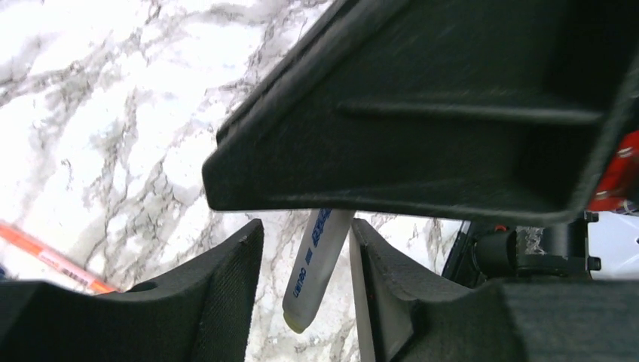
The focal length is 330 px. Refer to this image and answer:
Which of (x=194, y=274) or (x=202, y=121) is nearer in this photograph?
(x=194, y=274)

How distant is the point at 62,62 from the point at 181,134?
0.430 ft

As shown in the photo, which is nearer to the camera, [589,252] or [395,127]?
[395,127]

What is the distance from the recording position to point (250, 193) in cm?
7.5

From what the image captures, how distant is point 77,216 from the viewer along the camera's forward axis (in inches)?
11.74

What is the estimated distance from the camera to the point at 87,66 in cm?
33.2

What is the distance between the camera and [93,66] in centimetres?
33.4

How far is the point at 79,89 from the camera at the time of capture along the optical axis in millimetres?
324

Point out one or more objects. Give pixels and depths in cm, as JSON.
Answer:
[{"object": "white pen", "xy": [316, 264], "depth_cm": 10.2}, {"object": "counter", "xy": [113, 113], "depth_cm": 33.0}]

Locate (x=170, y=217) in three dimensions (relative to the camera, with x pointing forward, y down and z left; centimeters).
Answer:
(32.7, 3.3, 15.3)

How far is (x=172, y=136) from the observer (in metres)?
0.346

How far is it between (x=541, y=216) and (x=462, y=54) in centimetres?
3.8

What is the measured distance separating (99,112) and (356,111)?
35.2 cm

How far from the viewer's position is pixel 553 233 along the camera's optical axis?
0.336m

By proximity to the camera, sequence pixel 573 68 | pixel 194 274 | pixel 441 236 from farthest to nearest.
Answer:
1. pixel 441 236
2. pixel 194 274
3. pixel 573 68

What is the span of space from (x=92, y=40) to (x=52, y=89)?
6.7 cm

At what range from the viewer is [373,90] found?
6.6 centimetres

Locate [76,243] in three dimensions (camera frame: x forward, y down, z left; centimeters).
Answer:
(29.3, 5.3, 22.3)
